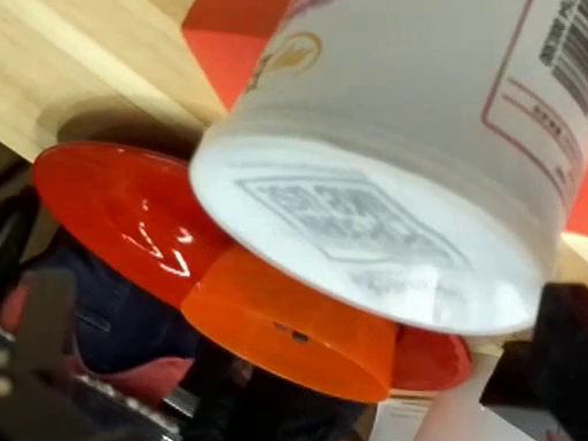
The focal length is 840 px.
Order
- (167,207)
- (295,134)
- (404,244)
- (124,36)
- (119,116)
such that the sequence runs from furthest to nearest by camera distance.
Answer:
(167,207), (119,116), (124,36), (404,244), (295,134)

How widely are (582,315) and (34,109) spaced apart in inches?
15.72

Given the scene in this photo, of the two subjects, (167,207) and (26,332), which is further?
(167,207)

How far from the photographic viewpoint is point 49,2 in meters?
0.36

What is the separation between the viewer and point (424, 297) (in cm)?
20.3

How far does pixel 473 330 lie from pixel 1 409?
129 mm

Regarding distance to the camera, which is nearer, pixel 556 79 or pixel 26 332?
pixel 26 332

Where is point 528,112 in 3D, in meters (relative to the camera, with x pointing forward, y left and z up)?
(0.169, -0.043, 0.020)

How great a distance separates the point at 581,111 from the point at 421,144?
0.04 m

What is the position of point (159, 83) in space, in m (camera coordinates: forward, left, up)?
(0.387, 0.062, 0.064)

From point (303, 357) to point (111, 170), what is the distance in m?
0.16

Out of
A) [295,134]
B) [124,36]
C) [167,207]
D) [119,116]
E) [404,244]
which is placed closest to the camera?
[295,134]

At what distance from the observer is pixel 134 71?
385 mm

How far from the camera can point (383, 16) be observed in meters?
0.17

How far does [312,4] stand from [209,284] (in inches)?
11.60

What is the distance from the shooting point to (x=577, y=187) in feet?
0.60

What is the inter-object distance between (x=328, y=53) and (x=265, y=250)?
0.06m

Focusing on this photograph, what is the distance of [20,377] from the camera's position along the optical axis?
0.11 m

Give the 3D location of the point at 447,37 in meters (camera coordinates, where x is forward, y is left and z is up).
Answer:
(0.169, -0.029, 0.035)

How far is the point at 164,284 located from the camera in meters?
0.60

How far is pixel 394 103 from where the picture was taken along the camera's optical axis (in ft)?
0.53

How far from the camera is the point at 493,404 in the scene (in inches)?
17.48
